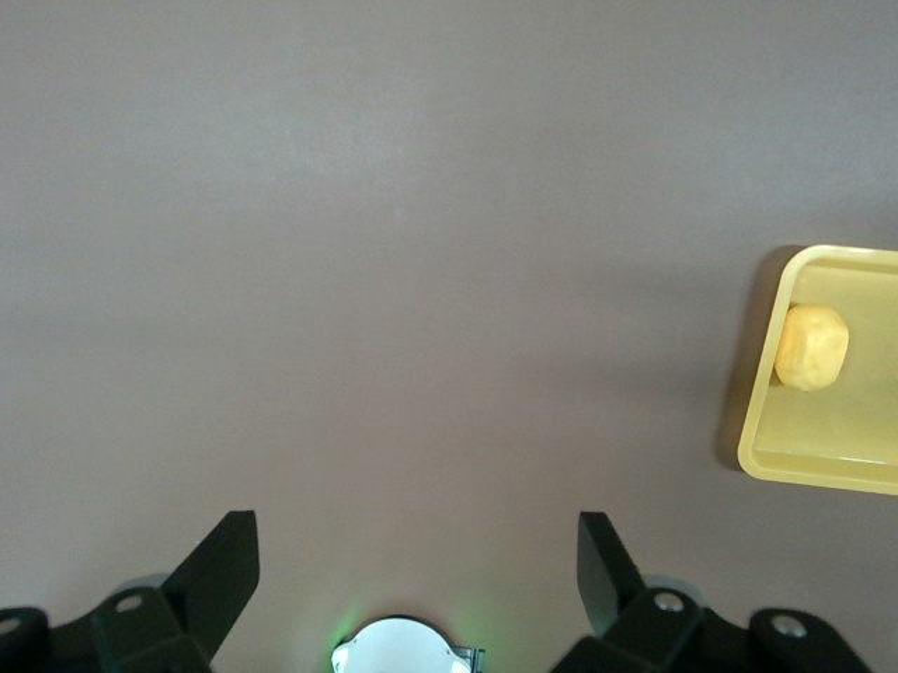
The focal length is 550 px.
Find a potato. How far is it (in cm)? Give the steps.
Pixel: (811, 349)
Edges: (801, 390), (823, 306)
Size in pixels = √((823 − 801)² + (390 − 306)²) = 87 px
Real size ≈ 8.8 cm
Distance = focal length × real size / size in pixels = 550 × 8.8 / 87 = 55.6 cm
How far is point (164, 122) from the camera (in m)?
0.59
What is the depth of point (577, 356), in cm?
61.1
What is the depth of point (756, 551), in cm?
64.5
